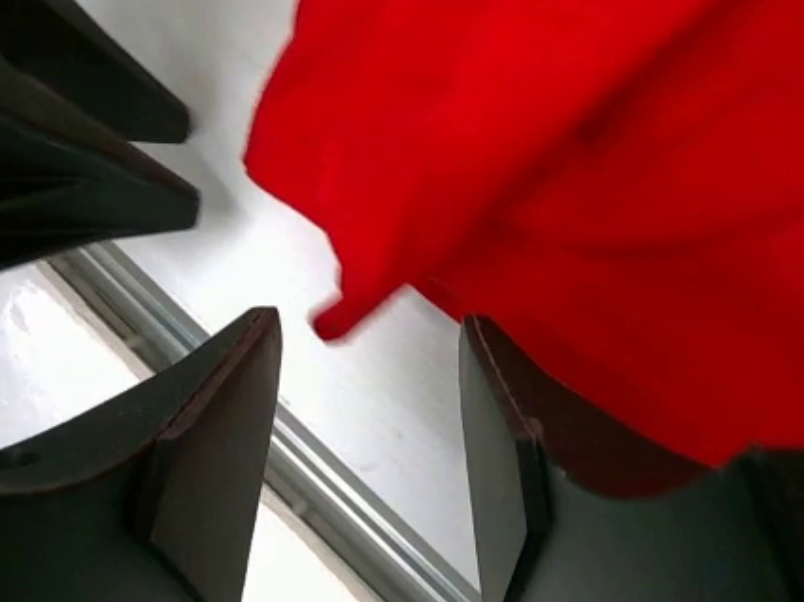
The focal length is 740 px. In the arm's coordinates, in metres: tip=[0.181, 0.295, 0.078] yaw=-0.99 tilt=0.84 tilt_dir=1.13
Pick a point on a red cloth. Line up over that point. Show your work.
Red cloth: at (723, 261)
Going straight down, the gripper lands at: (489, 275)
Offset right in the image: about 0.058 m
Offset up in the image: about 0.011 m
Image right, in the arm's axes = (cos(yaw), sin(yaw)) = (cos(-0.99), sin(-0.99)) = (0.549, -0.836)
Image up, in the arm's axes = (-sin(yaw), cos(yaw)) = (0.836, 0.549)
Move = offset right * image right + offset up * image up = 0.058 * (0.549, -0.836) + 0.011 * (0.836, 0.549) = (0.041, -0.042) m
Goal = tip + move = (0.181, 0.295) + (0.041, -0.042) = (0.222, 0.253) m
Distance to move = sqrt(0.041^2 + (-0.042)^2) = 0.059 m
Already lined up (within 0.02 m)? 0.059 >= 0.02, so no
